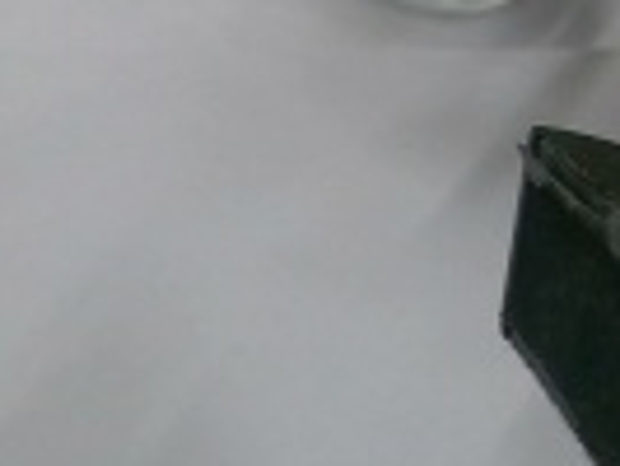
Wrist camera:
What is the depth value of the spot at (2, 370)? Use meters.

That's 0.180 meters.

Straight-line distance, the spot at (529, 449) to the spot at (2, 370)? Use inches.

Best guess: 4.1 inches.

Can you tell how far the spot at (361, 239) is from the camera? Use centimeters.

Somewhere near 22.9 centimeters.

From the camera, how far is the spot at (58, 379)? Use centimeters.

Roughly 18.2 centimeters from the viewpoint.

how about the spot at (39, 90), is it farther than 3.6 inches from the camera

yep

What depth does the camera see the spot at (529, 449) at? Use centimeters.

I'd say 20.8 centimeters.

